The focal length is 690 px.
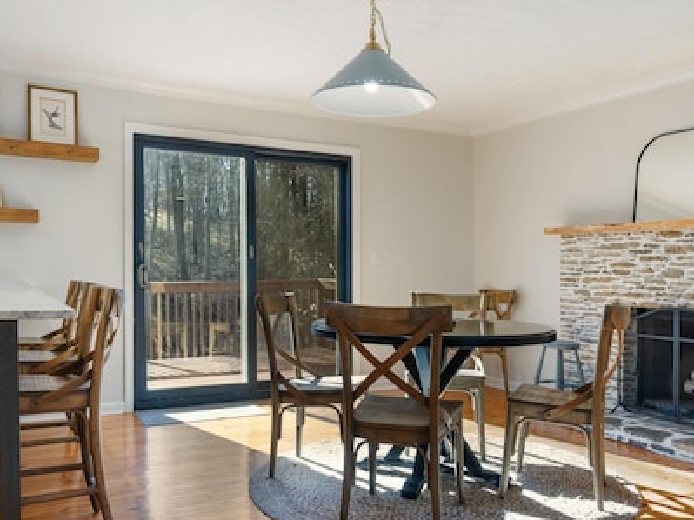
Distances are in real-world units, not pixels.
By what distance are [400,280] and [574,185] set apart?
67.8 inches

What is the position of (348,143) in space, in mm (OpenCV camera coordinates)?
(20, -1002, 5982)

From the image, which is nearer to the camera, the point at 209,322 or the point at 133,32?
the point at 133,32

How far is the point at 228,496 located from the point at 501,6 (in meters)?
2.79

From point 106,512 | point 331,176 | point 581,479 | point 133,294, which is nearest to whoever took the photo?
point 106,512

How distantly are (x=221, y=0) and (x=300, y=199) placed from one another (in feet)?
8.04

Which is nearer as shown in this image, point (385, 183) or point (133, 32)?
point (133, 32)

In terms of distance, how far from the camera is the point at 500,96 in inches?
213

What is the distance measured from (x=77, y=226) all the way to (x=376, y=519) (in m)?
3.17

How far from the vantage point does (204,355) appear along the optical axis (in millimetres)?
5449

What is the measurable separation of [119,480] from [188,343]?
2021 millimetres

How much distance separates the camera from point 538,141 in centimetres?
583

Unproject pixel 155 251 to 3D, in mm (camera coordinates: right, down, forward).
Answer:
(-1432, -62, 5236)

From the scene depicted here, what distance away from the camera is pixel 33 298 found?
9.38ft

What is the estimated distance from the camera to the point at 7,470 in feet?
7.69

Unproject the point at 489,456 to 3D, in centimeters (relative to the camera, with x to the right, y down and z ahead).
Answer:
(80, 110, 378)

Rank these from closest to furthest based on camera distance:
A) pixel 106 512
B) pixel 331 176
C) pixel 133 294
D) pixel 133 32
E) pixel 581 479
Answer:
pixel 106 512 → pixel 581 479 → pixel 133 32 → pixel 133 294 → pixel 331 176

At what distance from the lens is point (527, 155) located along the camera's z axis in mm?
5939

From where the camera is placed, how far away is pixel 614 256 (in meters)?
4.86

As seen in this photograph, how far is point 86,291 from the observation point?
3.12m

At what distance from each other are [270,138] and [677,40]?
3.04 metres

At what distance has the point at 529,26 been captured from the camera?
3.88 m
